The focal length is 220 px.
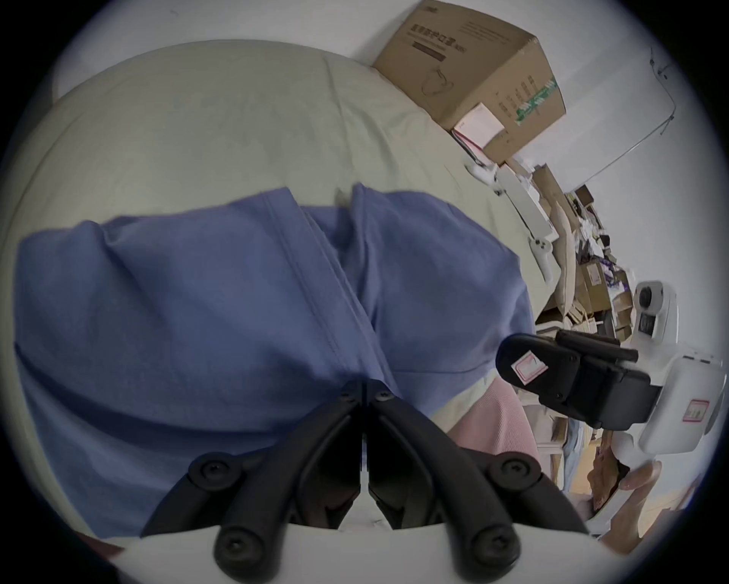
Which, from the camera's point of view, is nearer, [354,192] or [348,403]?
[348,403]

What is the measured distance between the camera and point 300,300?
12.6cm

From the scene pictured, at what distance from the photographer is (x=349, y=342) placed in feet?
0.41

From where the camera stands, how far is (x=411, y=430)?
0.06 meters

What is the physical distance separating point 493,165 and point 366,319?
562mm

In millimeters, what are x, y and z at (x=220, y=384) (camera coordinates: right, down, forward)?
(-78, 49, 93)

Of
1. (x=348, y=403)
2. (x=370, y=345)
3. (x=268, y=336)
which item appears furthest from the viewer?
(x=370, y=345)

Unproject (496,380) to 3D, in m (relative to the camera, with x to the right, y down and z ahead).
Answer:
(0.147, 0.097, 0.200)

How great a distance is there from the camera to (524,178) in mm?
530

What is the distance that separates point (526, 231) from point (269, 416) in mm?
712

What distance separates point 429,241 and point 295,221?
109 mm

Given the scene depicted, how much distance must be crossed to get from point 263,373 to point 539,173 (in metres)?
1.81

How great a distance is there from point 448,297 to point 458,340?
0.116ft

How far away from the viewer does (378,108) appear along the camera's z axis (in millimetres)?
325

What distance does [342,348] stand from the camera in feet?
0.41

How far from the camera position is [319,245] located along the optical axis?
0.447ft

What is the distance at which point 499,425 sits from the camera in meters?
0.16

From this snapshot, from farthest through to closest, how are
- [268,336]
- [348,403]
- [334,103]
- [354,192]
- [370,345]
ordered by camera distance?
[334,103]
[354,192]
[370,345]
[268,336]
[348,403]

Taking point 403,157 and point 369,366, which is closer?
point 369,366

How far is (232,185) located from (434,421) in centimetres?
24.2

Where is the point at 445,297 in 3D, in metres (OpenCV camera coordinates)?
(0.065, 0.004, 0.167)

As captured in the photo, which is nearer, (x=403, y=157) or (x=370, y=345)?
(x=370, y=345)

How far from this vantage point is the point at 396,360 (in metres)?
0.14
